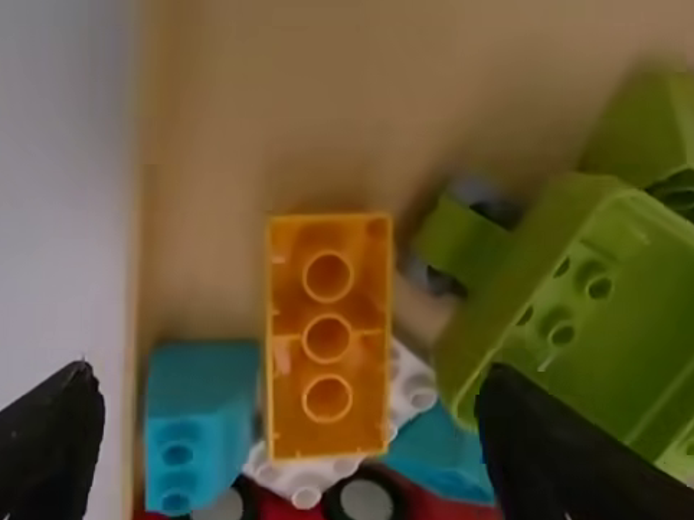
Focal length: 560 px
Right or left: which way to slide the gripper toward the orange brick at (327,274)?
right
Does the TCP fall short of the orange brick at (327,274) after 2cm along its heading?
Yes
